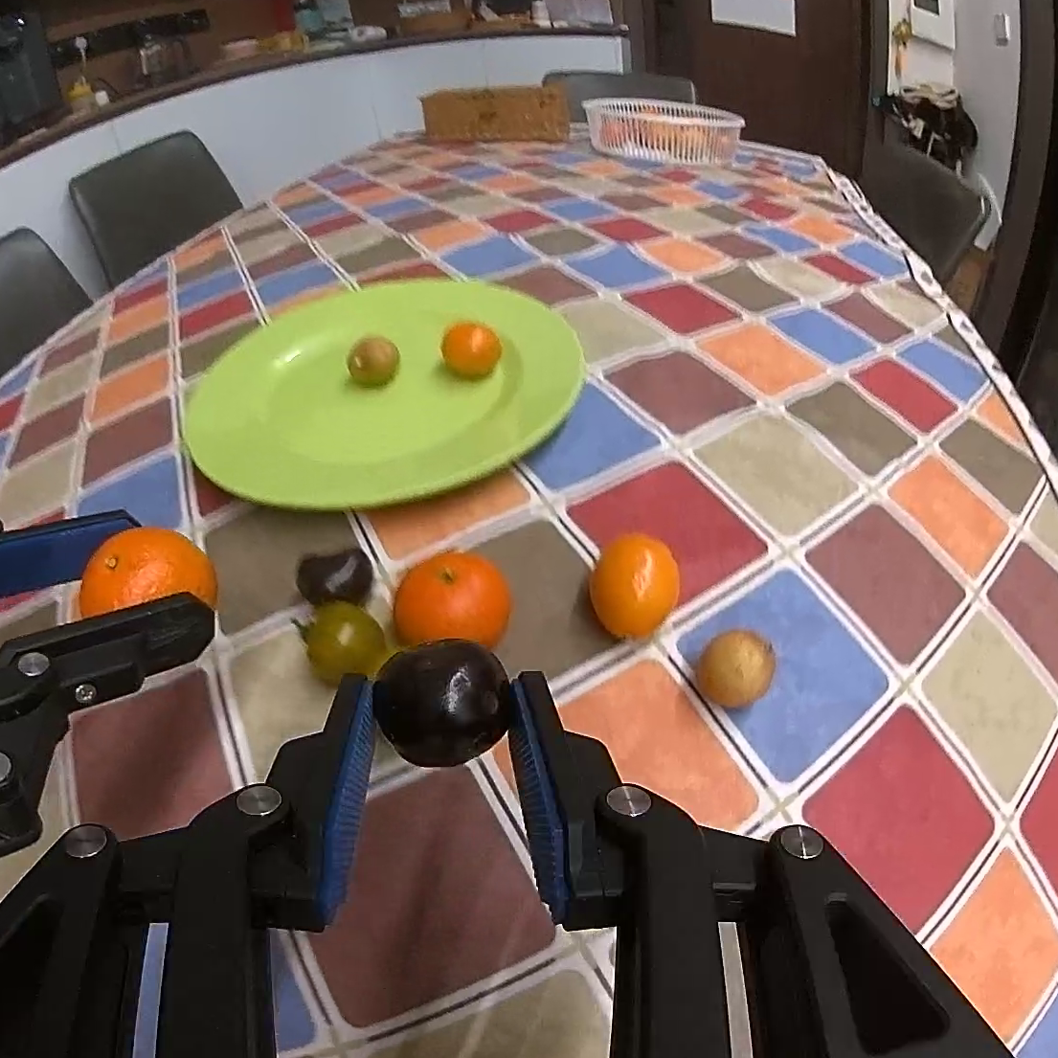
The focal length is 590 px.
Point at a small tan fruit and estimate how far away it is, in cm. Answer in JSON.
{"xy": [737, 667], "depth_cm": 16.7}
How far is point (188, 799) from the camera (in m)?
0.177
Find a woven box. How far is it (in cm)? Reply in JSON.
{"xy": [496, 113], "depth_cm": 83.4}
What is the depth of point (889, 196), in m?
1.396
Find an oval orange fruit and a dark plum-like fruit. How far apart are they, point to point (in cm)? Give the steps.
Oval orange fruit: pixel (633, 587), depth ~ 19.1 cm
Dark plum-like fruit: pixel (444, 701), depth ~ 11.0 cm
Difference in the image plane ~ 6.5 cm
Depth difference = 19.1 - 11.0 = 8.1 cm
Total distance = sqrt(difference in the image plane**2 + depth difference**2) = sqrt(6.5**2 + 8.1**2) = 10.4 cm
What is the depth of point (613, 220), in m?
0.509
